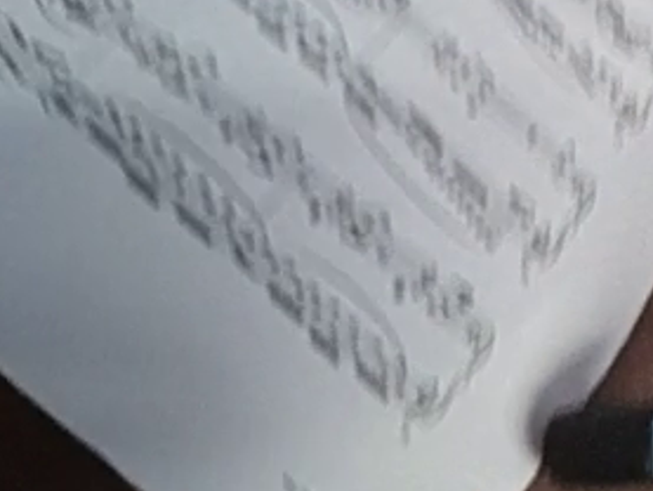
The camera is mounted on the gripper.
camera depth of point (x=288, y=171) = 168 millimetres
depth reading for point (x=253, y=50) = 170 millimetres
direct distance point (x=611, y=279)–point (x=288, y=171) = 84 millimetres
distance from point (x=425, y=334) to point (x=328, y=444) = 32 millimetres
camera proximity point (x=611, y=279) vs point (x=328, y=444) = point (x=328, y=444)
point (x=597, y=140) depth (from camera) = 193 millimetres
